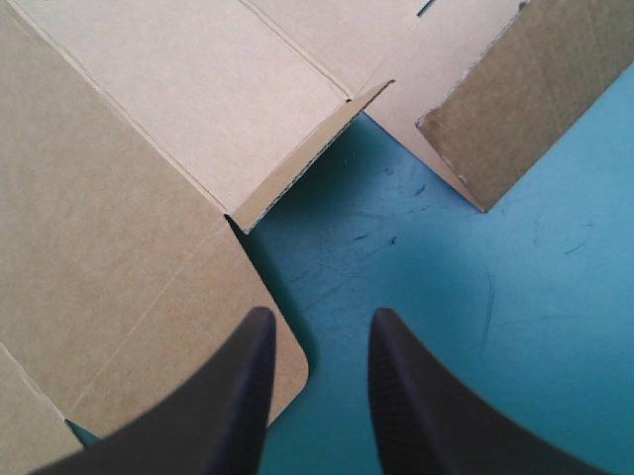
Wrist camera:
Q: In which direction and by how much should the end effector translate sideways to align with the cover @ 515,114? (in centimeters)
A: 9.0 centimeters to the right
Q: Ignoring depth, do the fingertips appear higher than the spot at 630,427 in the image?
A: Yes
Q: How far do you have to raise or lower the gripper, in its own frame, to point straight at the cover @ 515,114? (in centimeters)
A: 3.6 centimeters up
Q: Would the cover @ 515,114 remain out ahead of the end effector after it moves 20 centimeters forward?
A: No
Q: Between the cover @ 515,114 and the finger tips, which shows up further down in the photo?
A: The finger tips
